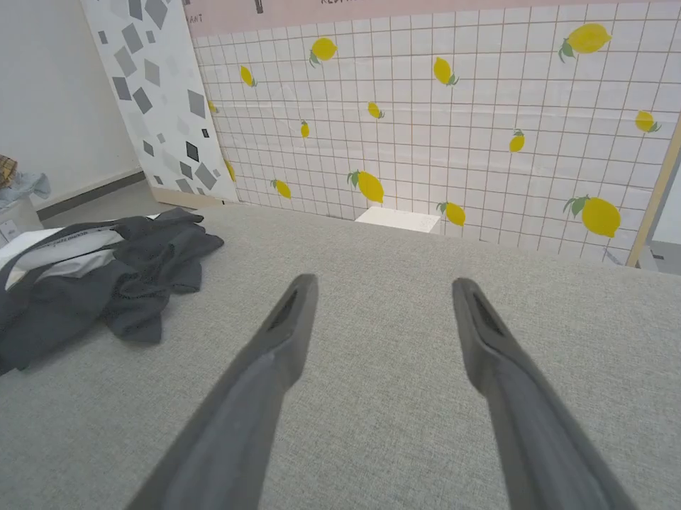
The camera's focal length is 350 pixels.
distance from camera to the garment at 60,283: 32.9 centimeters
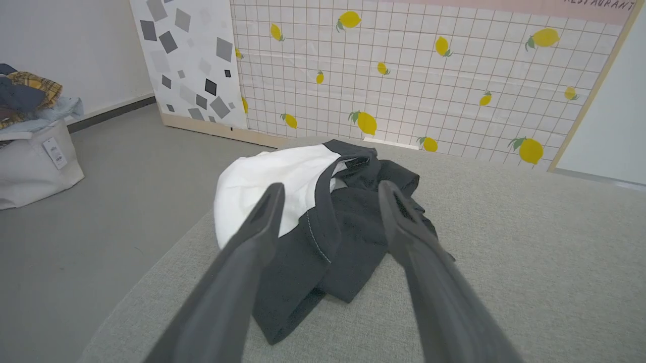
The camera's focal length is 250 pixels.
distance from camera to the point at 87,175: 103.1 centimeters
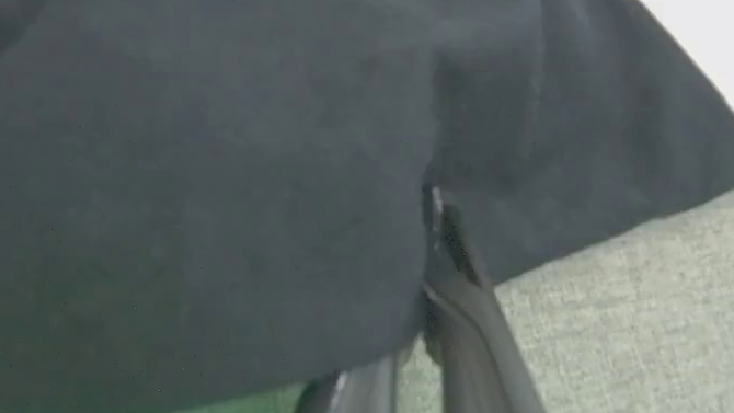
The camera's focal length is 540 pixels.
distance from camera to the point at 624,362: 12.3 centimeters
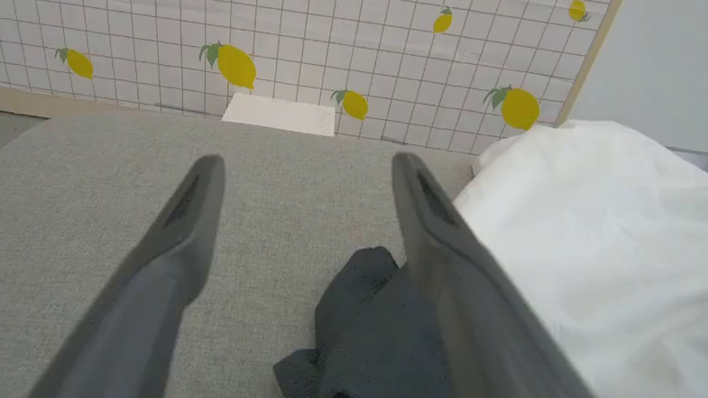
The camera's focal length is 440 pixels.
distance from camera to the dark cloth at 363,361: 21.6 centimeters
